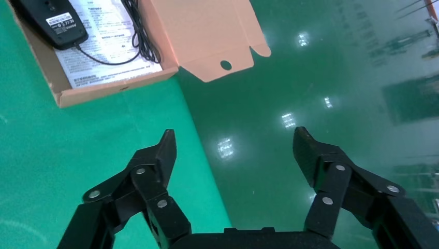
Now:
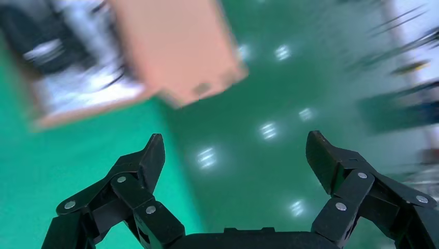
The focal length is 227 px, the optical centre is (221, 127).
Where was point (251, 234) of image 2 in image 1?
on the gripper
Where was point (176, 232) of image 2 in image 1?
on the gripper
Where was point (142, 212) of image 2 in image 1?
on the gripper
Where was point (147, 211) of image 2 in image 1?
on the gripper
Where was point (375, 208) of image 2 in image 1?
on the gripper
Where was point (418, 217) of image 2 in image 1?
on the gripper
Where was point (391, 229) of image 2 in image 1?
on the gripper
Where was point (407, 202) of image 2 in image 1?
on the gripper
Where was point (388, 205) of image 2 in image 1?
on the gripper
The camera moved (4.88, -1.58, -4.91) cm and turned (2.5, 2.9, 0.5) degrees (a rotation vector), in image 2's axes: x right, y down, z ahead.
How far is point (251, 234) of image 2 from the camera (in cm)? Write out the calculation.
Same point in image 1: it moves with the camera, so can't triangulate
Depth ≈ 6.9 cm
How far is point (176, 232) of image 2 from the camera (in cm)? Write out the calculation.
Same point in image 1: it moves with the camera, so can't triangulate
Depth ≈ 7.2 cm
